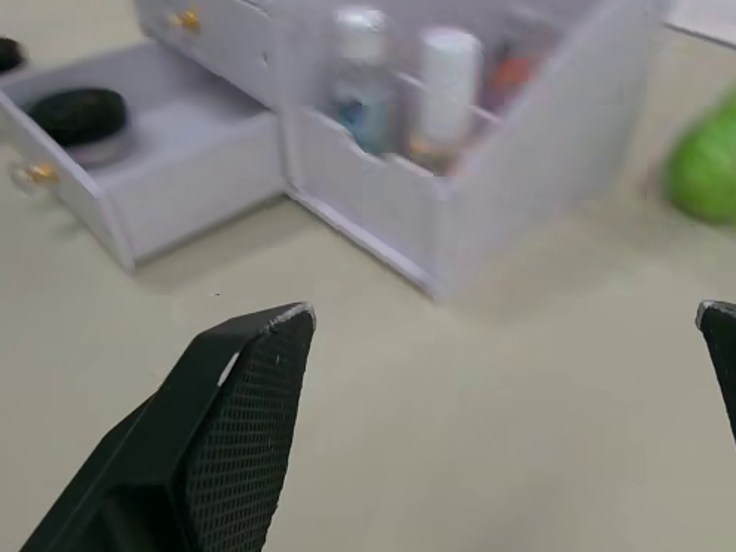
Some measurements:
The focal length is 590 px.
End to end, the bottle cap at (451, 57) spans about five centimetres.
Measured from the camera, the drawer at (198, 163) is twenty-nine centimetres away.
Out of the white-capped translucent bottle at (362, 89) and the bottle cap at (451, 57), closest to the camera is the bottle cap.
